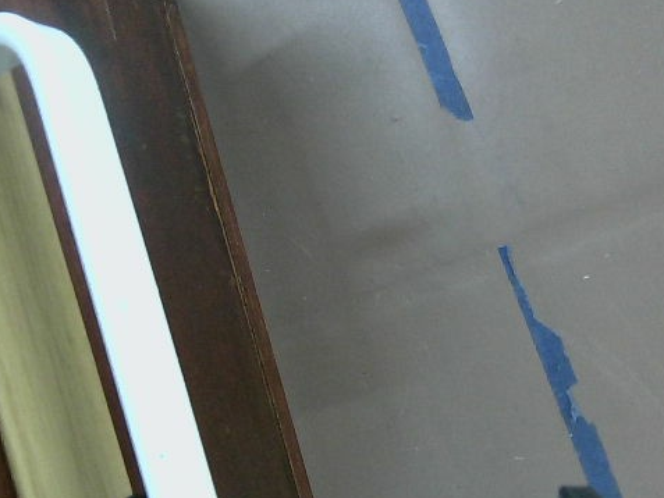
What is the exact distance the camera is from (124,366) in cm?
12.9

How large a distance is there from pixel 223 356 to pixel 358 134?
11.0cm

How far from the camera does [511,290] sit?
25.6 centimetres

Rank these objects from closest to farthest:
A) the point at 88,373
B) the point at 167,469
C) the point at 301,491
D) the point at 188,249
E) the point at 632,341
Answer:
the point at 167,469, the point at 88,373, the point at 632,341, the point at 188,249, the point at 301,491

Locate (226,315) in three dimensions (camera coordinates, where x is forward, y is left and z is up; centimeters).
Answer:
(27.4, 4.5, -2.8)

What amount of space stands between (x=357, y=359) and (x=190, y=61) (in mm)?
158

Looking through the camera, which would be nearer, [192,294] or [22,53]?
[22,53]

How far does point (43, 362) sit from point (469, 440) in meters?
0.178

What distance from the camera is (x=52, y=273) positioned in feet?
0.536

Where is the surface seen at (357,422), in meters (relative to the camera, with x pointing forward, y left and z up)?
(0.285, -0.011, -0.077)

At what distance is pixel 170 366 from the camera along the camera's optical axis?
13.3 centimetres

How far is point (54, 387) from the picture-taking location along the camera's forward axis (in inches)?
6.01

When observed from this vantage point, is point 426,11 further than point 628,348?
Yes

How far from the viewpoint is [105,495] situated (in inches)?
6.09

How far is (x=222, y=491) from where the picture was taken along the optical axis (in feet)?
0.777

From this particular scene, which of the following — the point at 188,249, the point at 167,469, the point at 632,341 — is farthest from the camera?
the point at 188,249

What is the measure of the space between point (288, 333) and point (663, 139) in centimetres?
17.0

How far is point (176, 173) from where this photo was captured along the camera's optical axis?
0.883 feet

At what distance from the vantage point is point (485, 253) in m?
0.259

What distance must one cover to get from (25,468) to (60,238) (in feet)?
0.200

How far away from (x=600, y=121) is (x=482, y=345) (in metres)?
0.096

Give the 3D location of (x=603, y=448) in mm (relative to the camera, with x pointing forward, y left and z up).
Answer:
(247, -104, -77)

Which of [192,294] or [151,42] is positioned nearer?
[192,294]
